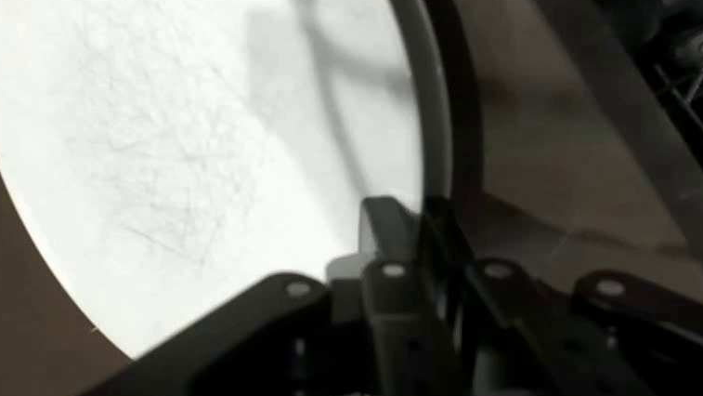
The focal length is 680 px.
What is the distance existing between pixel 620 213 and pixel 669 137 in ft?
0.108

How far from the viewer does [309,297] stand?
11.8cm

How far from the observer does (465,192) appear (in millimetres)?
188

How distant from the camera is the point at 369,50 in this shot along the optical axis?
0.168 meters

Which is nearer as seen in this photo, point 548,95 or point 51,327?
point 548,95

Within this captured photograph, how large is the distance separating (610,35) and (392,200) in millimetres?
78

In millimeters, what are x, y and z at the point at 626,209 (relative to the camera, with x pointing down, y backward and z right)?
(3, -167, 64)

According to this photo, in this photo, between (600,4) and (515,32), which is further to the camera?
(600,4)

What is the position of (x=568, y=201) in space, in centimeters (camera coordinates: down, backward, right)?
(0.1, -17.4, 5.3)

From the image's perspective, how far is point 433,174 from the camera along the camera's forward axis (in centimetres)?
17.3

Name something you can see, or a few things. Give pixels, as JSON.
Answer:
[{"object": "round white plate", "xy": [173, 123]}]

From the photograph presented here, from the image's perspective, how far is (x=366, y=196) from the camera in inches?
7.21

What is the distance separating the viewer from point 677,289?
0.167 metres

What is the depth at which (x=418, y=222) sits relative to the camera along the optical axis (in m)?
0.175

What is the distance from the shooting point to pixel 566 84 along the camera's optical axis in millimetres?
165

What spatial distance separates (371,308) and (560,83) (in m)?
0.082

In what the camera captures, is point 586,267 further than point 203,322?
Yes
